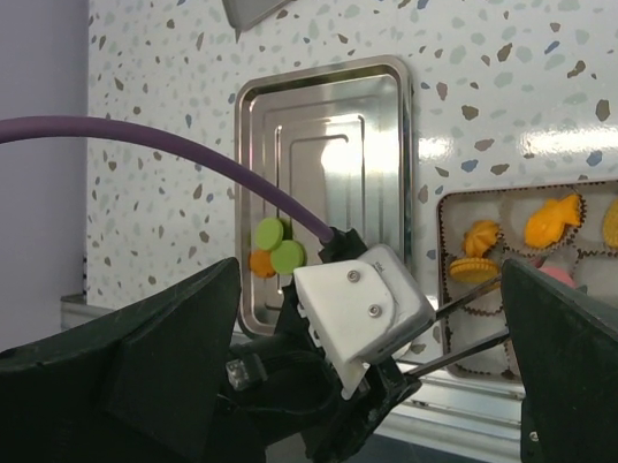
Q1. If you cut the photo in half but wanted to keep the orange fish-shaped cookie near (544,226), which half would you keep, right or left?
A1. Right.

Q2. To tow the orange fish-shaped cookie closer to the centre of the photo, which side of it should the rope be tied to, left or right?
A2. Left.

